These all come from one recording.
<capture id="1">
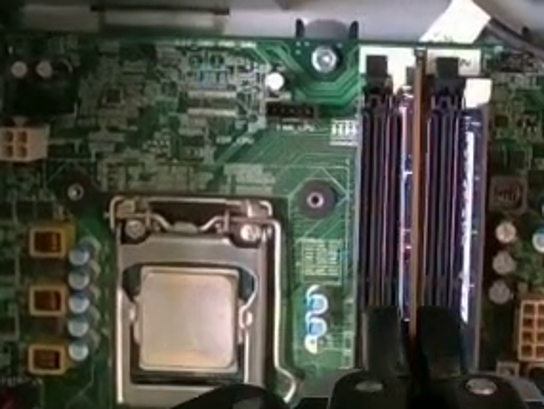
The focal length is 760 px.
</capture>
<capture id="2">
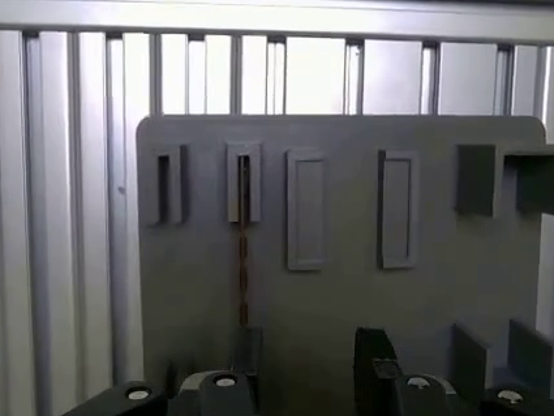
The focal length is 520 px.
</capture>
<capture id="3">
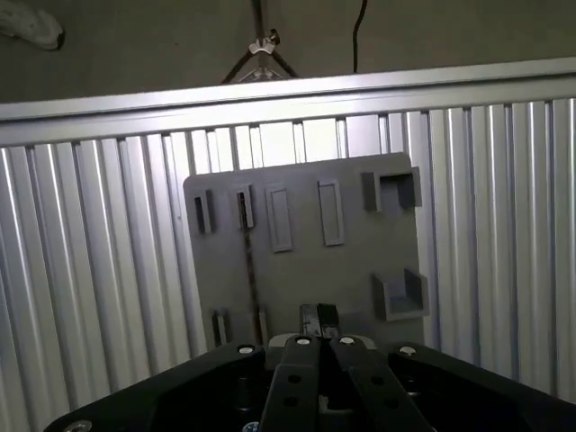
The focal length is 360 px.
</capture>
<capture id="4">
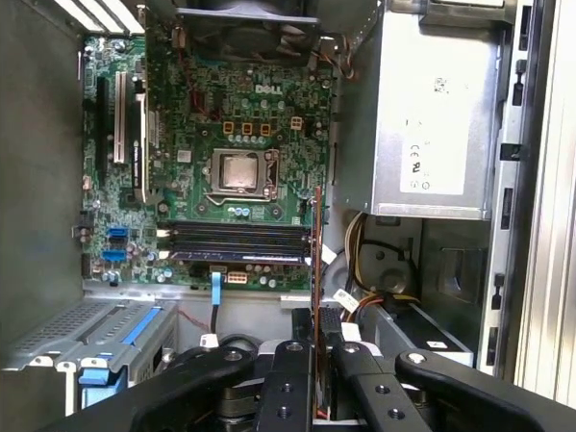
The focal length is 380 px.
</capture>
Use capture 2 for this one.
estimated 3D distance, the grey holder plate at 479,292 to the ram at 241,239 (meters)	0.127
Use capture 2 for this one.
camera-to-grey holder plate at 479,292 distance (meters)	0.270
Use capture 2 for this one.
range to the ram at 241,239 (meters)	0.253
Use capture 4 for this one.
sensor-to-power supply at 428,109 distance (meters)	0.246
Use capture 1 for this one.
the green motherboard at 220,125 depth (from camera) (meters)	0.235
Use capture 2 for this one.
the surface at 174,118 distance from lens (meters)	0.246
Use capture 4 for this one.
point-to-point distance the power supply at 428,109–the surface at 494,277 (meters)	0.118
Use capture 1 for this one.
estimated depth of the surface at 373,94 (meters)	0.214
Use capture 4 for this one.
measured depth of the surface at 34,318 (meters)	0.305
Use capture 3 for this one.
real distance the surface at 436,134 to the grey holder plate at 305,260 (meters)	0.168
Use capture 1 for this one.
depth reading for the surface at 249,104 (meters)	0.233
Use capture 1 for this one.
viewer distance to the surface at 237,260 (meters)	0.237
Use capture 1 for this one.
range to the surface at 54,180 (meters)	0.243
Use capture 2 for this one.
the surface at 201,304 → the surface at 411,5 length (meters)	0.184
